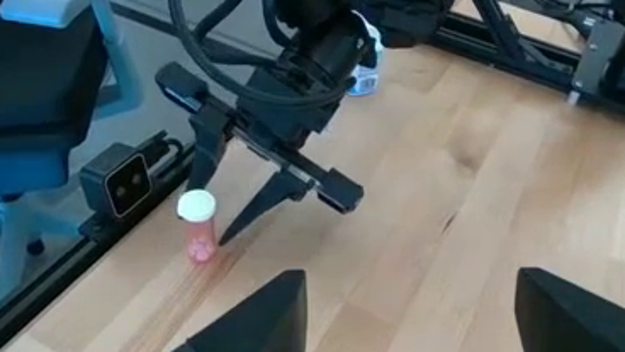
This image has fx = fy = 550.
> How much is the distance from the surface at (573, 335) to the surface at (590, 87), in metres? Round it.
0.64 m
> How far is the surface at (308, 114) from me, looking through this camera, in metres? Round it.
0.41 m
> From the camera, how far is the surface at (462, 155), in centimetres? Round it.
57 cm
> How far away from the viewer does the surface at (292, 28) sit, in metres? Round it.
0.43 m
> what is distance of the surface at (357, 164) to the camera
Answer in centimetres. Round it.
55 cm
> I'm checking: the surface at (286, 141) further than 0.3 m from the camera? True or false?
true
